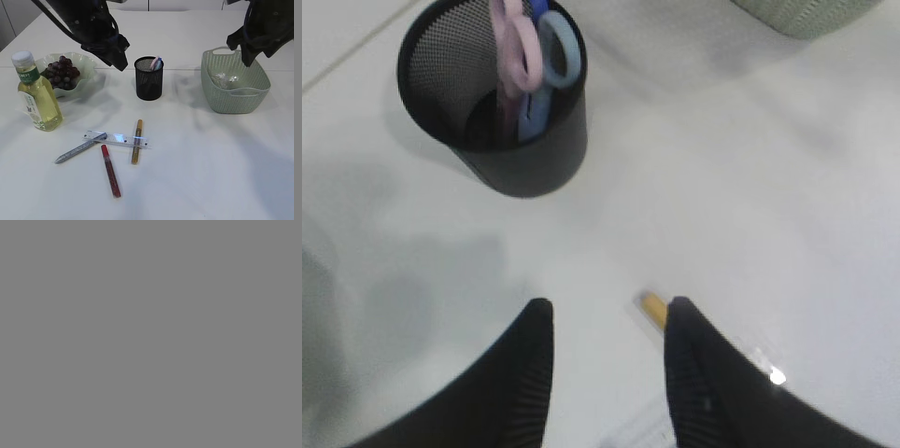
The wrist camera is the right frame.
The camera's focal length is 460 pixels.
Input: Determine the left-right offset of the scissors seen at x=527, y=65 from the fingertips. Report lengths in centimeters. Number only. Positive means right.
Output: -3.6
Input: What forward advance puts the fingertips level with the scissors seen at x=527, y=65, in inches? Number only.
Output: 4.4
